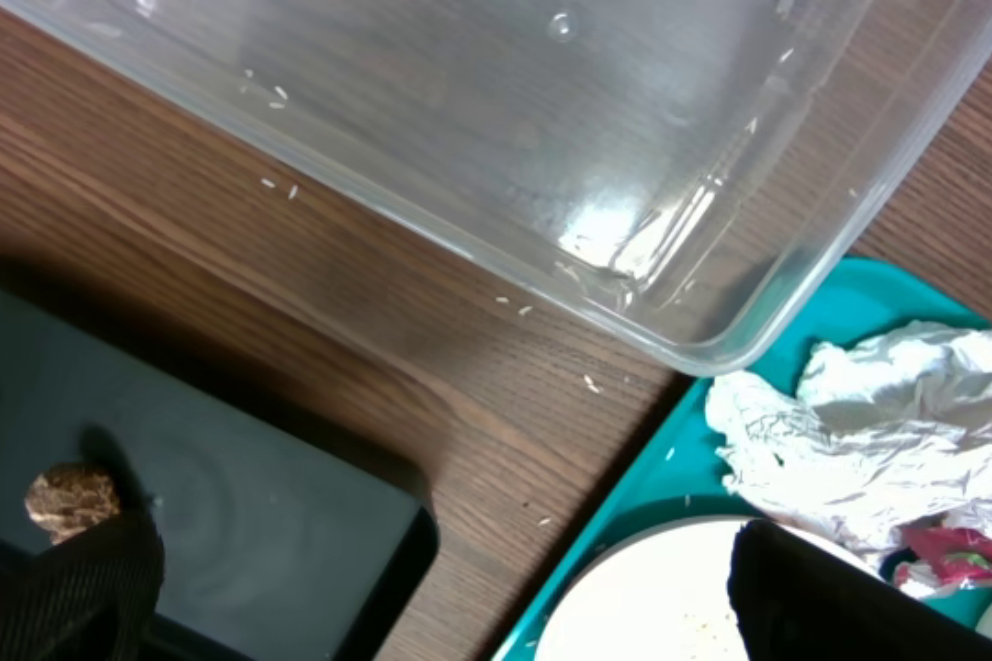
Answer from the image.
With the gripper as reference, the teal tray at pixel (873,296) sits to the right.
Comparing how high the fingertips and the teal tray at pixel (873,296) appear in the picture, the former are lower.
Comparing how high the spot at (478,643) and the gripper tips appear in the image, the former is lower.
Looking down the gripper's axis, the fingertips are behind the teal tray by 18 centimeters.
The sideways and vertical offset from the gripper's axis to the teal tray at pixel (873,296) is 19 centimeters right and 3 centimeters down.
